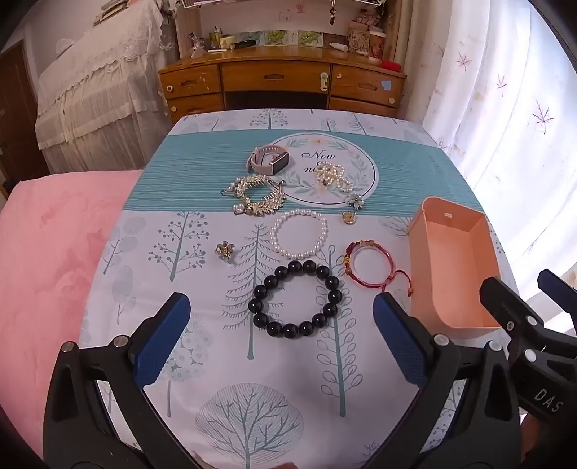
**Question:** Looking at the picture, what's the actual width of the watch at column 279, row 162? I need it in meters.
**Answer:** 0.063 meters

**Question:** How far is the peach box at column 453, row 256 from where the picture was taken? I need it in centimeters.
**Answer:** 24.5 centimeters

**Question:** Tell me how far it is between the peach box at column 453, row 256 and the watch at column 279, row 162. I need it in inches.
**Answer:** 11.8 inches

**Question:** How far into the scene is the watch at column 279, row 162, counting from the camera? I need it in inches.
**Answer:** 13.2 inches

